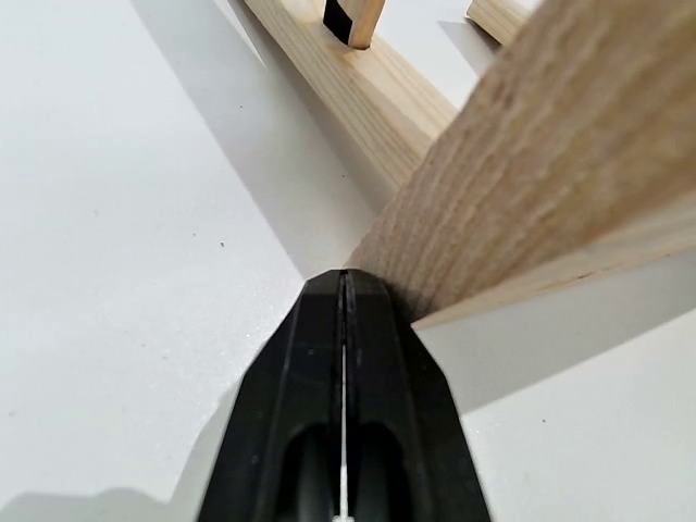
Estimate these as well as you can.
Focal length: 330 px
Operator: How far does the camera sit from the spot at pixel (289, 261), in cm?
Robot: Approximately 11.6 cm.
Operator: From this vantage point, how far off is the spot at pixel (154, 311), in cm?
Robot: 9.7 cm or so.
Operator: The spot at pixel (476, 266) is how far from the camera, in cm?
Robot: That's 6.2 cm.
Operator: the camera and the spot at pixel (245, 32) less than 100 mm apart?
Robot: no
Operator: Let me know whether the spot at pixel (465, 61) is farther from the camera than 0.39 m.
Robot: no
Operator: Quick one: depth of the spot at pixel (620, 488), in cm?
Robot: Around 10.7 cm.
